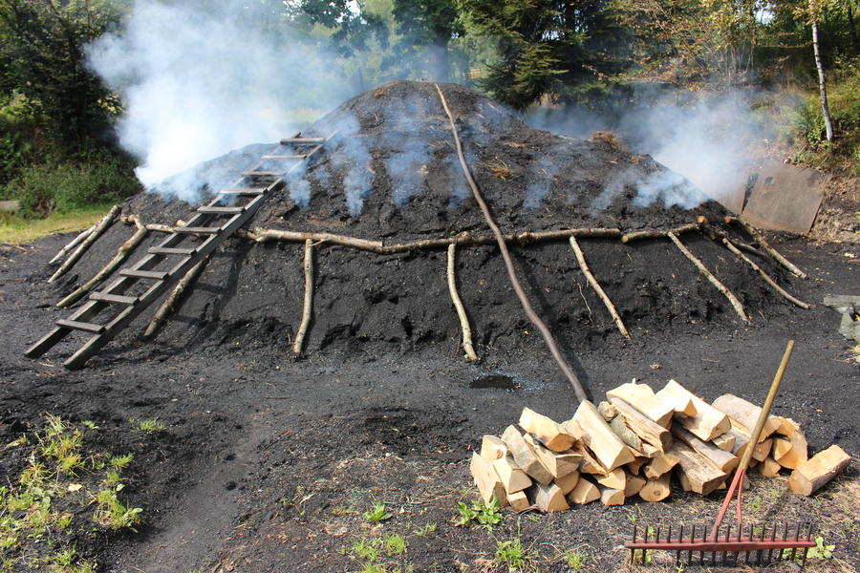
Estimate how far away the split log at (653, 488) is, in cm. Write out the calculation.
Edge pixels: (638, 492), (671, 492)
Real span ≈ 19.2 cm
Apparent span = 671 − 638 = 33 px
Focal length ≈ 550 px
Depth = focal length × real span ÷ apparent span = 550 × 19.2 ÷ 33 = 320.0 cm
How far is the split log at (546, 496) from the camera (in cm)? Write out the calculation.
Edge pixels: (530, 498), (566, 498)
Real span ≈ 20.9 cm
Apparent span = 566 − 530 = 36 px
Depth = focal length × real span ÷ apparent span = 550 × 20.9 ÷ 36 = 319.3 cm
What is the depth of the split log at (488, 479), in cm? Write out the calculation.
Edge pixels: (477, 454), (502, 506)
Real span ≈ 34.8 cm
Apparent span = √((502 − 477)² + (506 − 454)²) = 58 px
Depth = focal length × real span ÷ apparent span = 550 × 34.8 ÷ 58 = 330.0 cm
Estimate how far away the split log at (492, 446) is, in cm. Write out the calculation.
Edge pixels: (480, 450), (507, 450)
Real span ≈ 17.3 cm
Apparent span = 507 − 480 = 27 px
Depth = focal length × real span ÷ apparent span = 550 × 17.3 ÷ 27 = 352.4 cm
